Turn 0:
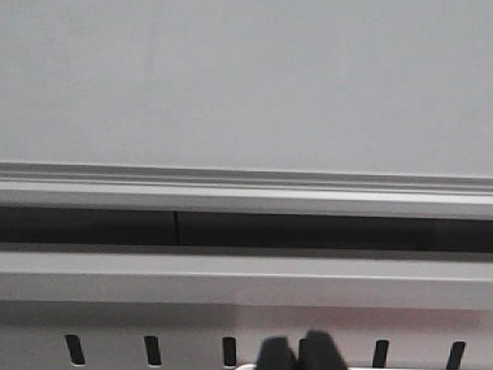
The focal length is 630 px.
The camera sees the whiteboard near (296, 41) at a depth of 9.4 inches.
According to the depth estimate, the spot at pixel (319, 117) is 10.1 inches from the camera.
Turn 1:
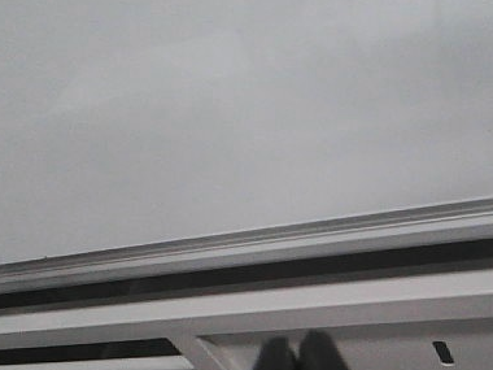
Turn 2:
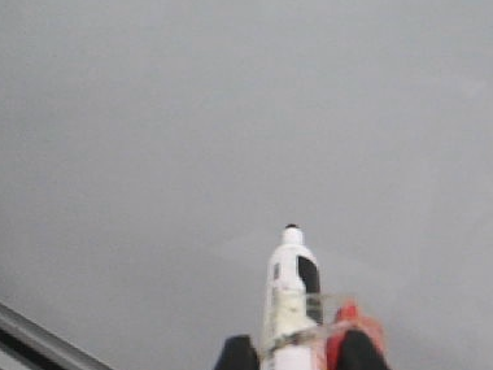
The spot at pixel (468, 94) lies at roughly 9.4 inches from the camera.
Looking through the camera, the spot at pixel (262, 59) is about 11.6 inches away.
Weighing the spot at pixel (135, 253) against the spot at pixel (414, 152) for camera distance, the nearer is the spot at pixel (414, 152).
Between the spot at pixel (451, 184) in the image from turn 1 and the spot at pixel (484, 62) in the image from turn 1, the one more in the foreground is the spot at pixel (484, 62) in the image from turn 1.
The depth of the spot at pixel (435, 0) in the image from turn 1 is 7.8 inches.
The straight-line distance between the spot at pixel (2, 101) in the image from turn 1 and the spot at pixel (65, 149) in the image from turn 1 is 1.2 inches.
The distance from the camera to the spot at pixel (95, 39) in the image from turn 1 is 9.5 inches.
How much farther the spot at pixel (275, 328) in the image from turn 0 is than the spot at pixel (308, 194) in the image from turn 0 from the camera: 2.7 inches.
